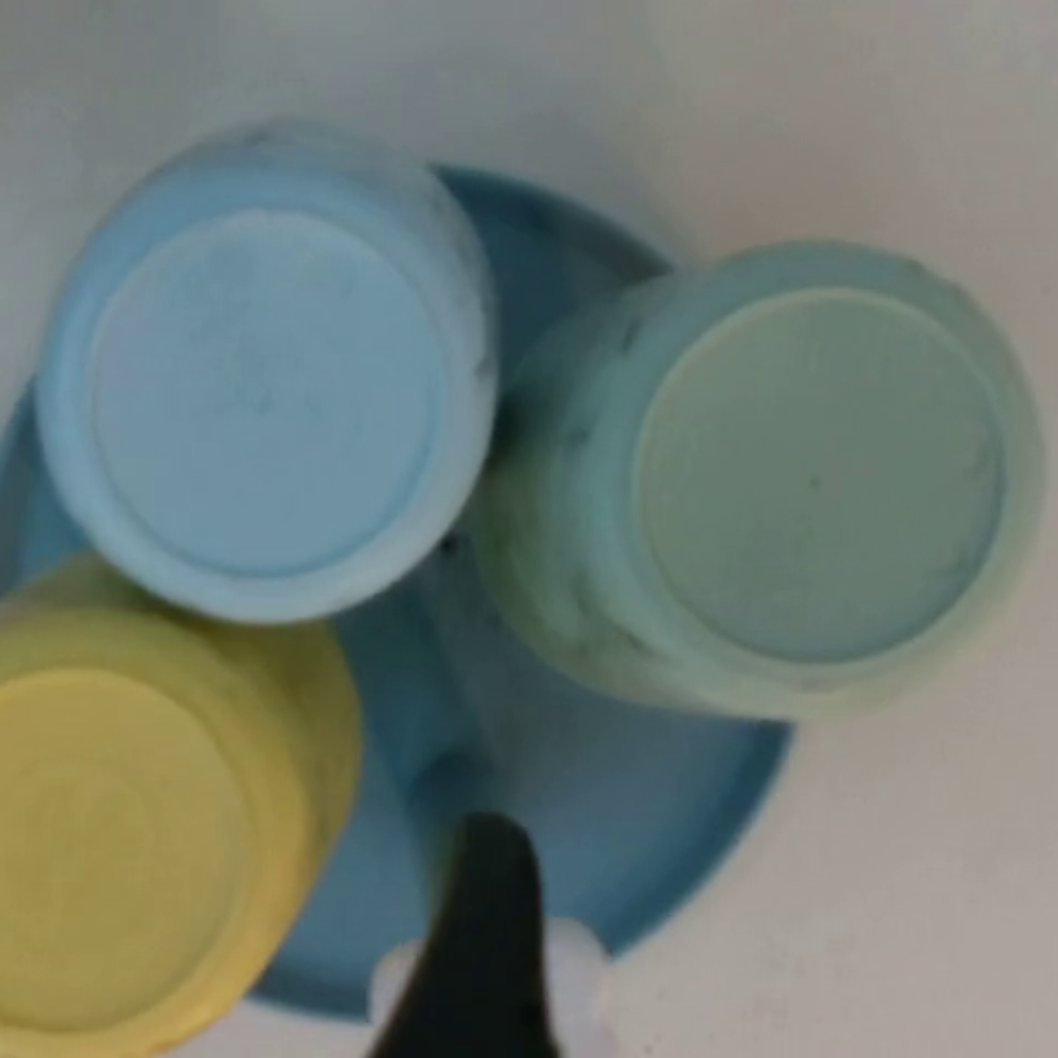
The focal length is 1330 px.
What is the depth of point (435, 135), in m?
0.31
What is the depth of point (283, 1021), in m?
0.32
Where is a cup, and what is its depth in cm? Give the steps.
Location: (759, 494)
Edges: (733, 713), (790, 245)
Span in the image = √((790 - 733)² + (713 - 245)²) = 471 px
Real span ≈ 6.1 cm
Depth = focal length × real span / span in the image = 1330 × 6.1 / 471 = 17.2 cm
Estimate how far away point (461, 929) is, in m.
0.09
